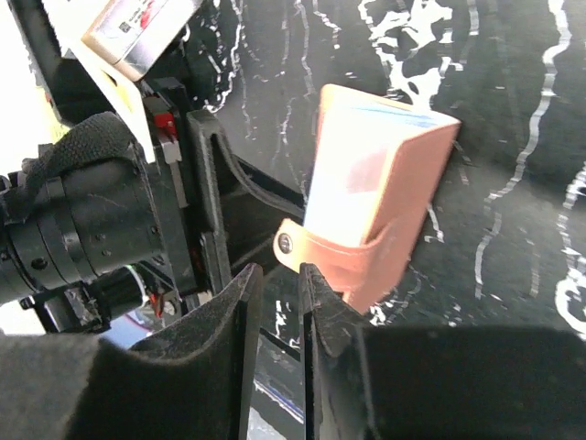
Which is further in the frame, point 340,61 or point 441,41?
point 340,61

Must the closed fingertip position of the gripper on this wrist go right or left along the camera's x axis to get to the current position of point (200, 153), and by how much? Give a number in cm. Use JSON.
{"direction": "left", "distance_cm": 3.4}

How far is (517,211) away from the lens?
0.20 meters

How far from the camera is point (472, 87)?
7.71 inches

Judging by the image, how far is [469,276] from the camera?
22.9 cm

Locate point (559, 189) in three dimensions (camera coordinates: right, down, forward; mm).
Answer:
(126, -14, 184)

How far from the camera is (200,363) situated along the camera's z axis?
0.06m

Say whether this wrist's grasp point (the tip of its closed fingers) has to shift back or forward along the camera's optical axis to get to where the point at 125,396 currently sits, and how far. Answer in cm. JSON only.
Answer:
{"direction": "back", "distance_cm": 10.6}

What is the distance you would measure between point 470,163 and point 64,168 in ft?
0.65

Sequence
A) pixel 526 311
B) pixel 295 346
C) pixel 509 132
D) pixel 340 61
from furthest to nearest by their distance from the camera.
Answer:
1. pixel 295 346
2. pixel 340 61
3. pixel 526 311
4. pixel 509 132

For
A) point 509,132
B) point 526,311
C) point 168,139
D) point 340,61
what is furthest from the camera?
point 340,61

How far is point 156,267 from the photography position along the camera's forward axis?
51.7 centimetres

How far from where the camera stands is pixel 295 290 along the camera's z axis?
33.8 cm

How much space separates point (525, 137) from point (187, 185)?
0.16m

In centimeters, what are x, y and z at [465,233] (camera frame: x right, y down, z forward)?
(9.8, 0.7, 22.2)

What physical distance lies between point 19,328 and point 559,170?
49.3 centimetres

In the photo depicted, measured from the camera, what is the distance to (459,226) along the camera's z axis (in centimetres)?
22.3

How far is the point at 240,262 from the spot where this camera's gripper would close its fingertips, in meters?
0.07

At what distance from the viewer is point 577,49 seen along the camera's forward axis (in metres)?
0.16

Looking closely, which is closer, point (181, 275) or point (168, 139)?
point (168, 139)

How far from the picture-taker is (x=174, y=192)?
0.566 feet

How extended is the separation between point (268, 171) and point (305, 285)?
0.21m

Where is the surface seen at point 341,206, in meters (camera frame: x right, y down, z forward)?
(0.027, -0.007, 0.221)

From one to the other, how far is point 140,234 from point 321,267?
0.09 metres

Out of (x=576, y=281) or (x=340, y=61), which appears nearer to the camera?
(x=576, y=281)

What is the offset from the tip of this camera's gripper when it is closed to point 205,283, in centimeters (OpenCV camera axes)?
(-3.9, 1.3, 5.5)

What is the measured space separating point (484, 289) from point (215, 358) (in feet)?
0.65
